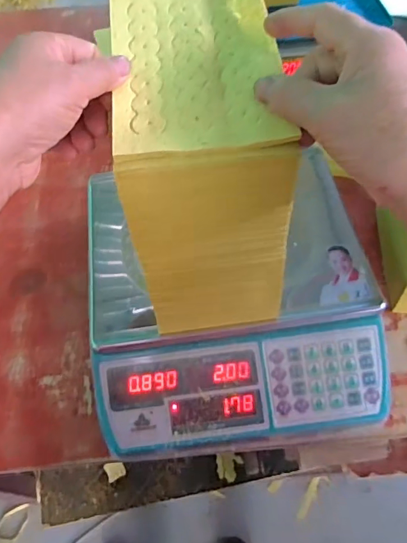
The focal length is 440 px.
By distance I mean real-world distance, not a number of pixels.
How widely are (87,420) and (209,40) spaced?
1.338 feet

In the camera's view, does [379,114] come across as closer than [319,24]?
Yes

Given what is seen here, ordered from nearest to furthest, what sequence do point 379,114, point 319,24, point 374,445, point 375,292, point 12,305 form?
point 379,114
point 319,24
point 375,292
point 12,305
point 374,445

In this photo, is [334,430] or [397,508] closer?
[334,430]

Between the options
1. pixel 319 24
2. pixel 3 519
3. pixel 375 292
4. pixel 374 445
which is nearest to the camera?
pixel 319 24

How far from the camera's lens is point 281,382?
0.46 meters

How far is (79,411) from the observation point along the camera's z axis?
507 millimetres

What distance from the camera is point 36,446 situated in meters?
0.49

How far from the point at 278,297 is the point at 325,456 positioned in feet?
2.19

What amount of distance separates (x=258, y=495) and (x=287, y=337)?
92.1 cm

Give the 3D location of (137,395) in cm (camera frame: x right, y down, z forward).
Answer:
(-6.7, 12.4, 45.6)

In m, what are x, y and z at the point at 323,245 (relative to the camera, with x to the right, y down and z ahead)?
(0.129, -0.030, 0.484)

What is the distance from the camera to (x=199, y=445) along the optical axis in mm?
460

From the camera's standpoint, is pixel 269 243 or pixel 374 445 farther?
pixel 374 445

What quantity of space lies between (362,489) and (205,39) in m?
1.24

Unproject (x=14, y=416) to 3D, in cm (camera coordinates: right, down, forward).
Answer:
(-21.3, 16.2, 50.5)

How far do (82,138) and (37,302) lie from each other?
335mm

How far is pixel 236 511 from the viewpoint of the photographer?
121.5 cm

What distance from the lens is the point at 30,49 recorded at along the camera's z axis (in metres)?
0.24

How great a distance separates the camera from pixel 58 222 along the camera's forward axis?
2.056ft

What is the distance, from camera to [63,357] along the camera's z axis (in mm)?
536

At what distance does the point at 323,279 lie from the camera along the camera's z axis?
0.47m

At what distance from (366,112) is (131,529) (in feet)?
4.08
